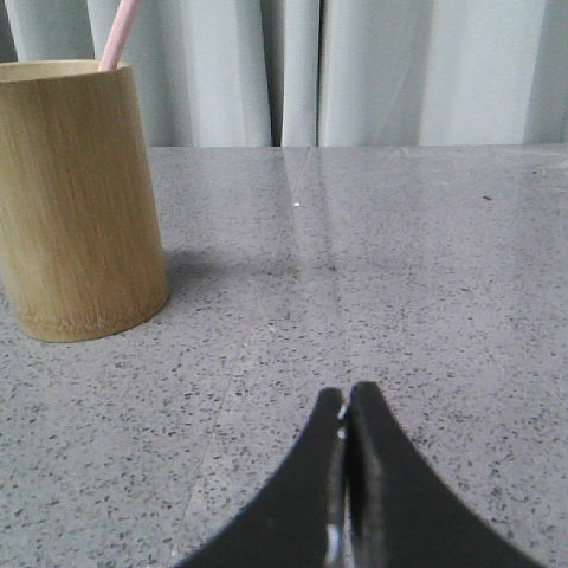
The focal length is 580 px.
Along the camera's viewing axis, the holder at pixel 73,201 is 0.269 m out.
Aligning the TCP with the holder at pixel 73,201 requires a shift to the left.
In the tool frame, the up-or-down offset from the tool line to the holder at pixel 73,201 is 0.006 m up.
